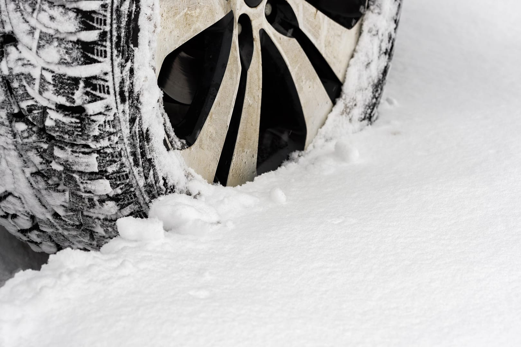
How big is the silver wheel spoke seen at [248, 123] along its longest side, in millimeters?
My estimate is 170 mm.
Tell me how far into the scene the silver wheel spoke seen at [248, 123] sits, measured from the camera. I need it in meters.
0.877 m from the camera.
